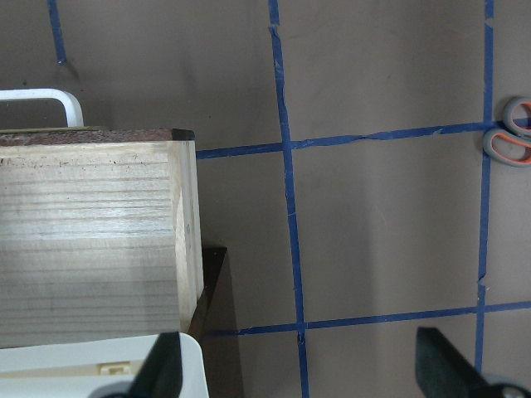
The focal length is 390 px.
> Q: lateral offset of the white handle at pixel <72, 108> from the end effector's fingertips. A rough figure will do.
Left: 17 centimetres
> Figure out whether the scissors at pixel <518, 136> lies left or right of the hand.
Right
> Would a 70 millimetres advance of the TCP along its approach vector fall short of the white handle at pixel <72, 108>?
Yes
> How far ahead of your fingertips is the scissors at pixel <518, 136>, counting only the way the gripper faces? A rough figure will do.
Approximately 31 centimetres
